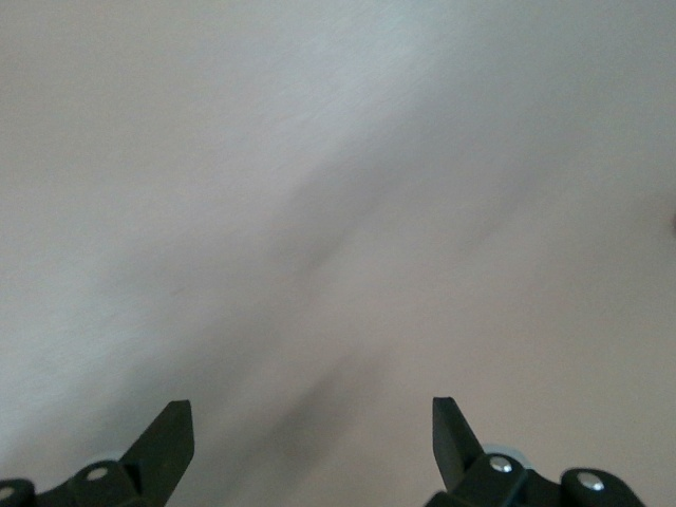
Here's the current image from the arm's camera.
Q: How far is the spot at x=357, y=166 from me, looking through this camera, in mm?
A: 255
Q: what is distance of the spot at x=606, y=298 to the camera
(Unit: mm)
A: 305
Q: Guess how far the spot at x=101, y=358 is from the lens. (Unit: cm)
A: 24.7
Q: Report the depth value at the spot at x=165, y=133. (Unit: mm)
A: 233
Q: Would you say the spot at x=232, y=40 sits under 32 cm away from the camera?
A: Yes
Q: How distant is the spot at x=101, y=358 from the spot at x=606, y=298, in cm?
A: 35.2
